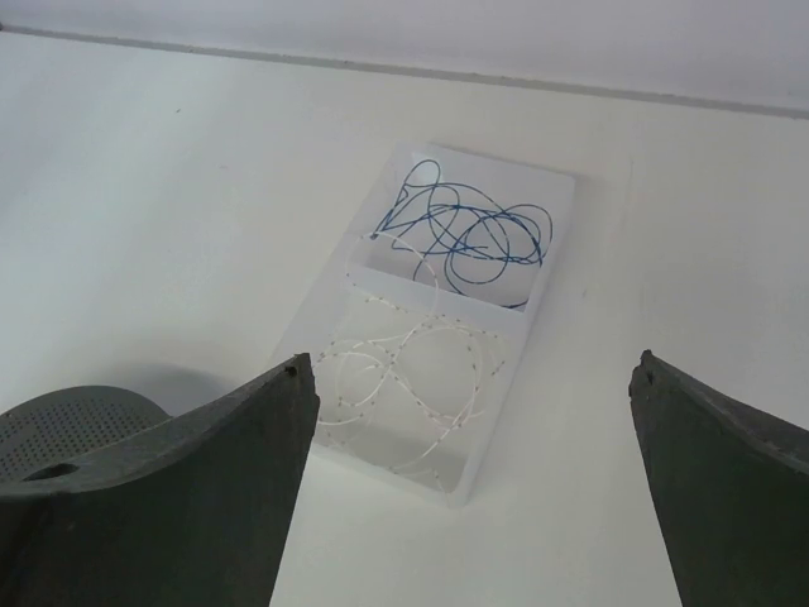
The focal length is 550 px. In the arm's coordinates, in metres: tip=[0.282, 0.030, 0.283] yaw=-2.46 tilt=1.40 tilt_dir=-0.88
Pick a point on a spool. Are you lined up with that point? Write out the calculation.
Spool: at (28, 431)
Spot straight below the gripper: (508, 515)
Gap right in the picture ≈ -0.337 m
Gap up in the picture ≈ 0.051 m
Picture right, in the arm's axes = (cos(yaw), sin(yaw)) = (cos(-2.46), sin(-2.46)) = (-0.777, -0.630)
Picture up, in the arm's axes = (-sin(yaw), cos(yaw)) = (0.630, -0.777)
Move = gap right × picture right + gap up × picture up = -0.337 × (-0.777, -0.630) + 0.051 × (0.630, -0.777) = (0.294, 0.173) m
Target = tip + move = (0.282, 0.030) + (0.294, 0.173) = (0.576, 0.203) m
Distance to move = √(0.294² + 0.173²) = 0.341 m
Lined up (within 0.02 m)? 0.341 ≥ 0.02, so no
